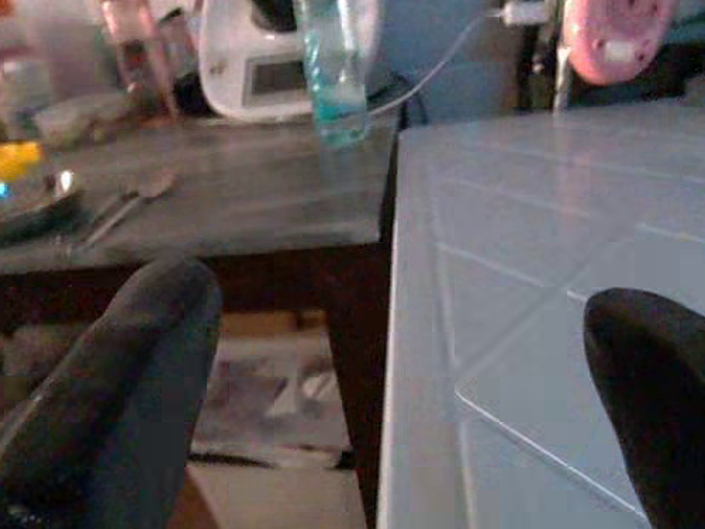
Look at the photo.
i need the depth for the white kitchen appliance at (265, 41)
Use cm.
Answer: Maybe 83.1 centimeters.
i need the depth for the point at (356, 177)
Use cm.
Answer: Maybe 56.0 centimeters.
i need the depth for the point at (538, 203)
Use cm.
Answer: Maybe 43.7 centimeters.
i need the depth for the point at (34, 69)
Use cm.
Answer: Maybe 93.8 centimeters.
i need the depth for the point at (315, 83)
Use cm.
Answer: Maybe 64.7 centimeters.
